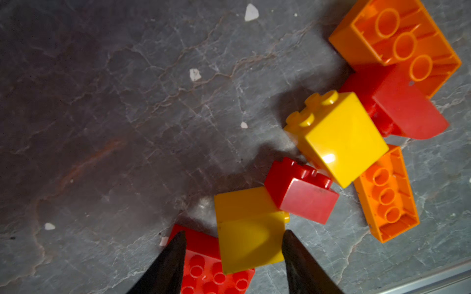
Q: Does a move to the right take the gripper away from the yellow lego @ <251, 219>? (yes/no)
A: No.
Q: Looking at this photo, which direction (right or left) should the gripper shift to avoid the red lego @ <298, 188>?
A: left
Q: gripper needs to line up with the orange lego @ <381, 185> — move left or right?
A: right
